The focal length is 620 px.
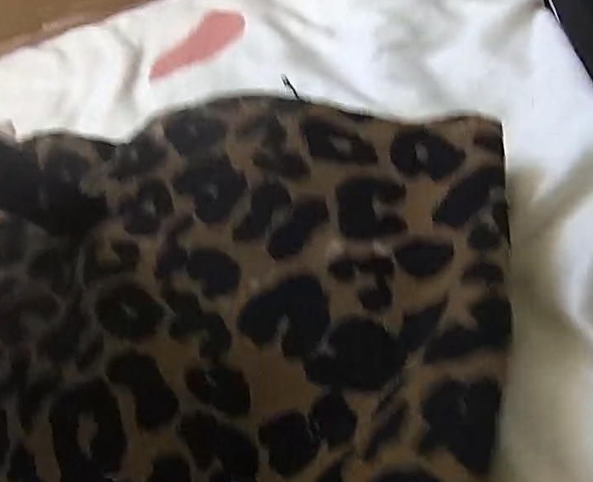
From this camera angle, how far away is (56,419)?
0.572 feet

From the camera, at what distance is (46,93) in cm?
40.4

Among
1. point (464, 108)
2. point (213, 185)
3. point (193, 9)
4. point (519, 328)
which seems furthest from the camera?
point (193, 9)

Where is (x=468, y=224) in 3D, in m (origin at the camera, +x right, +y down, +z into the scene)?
(0.051, -0.006, 0.181)

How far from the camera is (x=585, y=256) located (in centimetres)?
18.7

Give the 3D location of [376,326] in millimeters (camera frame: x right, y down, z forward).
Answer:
(22, 23, 168)

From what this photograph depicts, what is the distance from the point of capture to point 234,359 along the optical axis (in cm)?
17.3

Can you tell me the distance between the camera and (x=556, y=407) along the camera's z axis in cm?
15.9

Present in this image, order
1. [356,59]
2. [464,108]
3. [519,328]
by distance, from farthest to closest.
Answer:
[356,59] > [464,108] > [519,328]

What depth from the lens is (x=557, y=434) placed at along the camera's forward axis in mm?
154

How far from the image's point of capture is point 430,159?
20.4 centimetres

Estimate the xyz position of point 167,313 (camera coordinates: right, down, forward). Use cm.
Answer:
(-3.9, 2.2, 18.4)

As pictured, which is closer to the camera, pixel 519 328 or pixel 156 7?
pixel 519 328

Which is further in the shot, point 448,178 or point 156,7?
point 156,7

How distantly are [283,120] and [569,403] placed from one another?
0.13 meters

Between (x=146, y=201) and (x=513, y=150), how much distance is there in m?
0.14

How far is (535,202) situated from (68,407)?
0.558 feet

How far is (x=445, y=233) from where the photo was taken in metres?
0.18

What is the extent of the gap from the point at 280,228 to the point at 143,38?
28.1cm

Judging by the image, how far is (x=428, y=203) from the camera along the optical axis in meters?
0.19

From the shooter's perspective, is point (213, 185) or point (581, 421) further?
point (213, 185)

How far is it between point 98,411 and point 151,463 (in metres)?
0.03

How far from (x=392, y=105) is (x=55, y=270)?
16.4 cm
